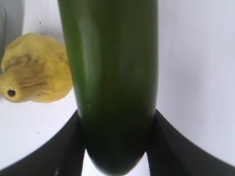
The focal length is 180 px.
Q: need to line up on the cucumber at (110, 73), how much each way
Report lengths in cm. Roughly is fine.
A: 0 cm left, 4 cm up
Q: State whether the pear at (37, 70) appears left or right of the gripper.
A: left
Q: How far forward until the jaws are level with the pear at (37, 70) in cm? Roughly is fine.
A: about 5 cm
Q: On the wrist camera, does the arm need to shift up or down to be pointed dead at the pear at (37, 70)?
A: up
Q: Depth estimate for the cucumber at (110, 73), please. Report lengths in cm. Roughly is fine.
A: about 8 cm
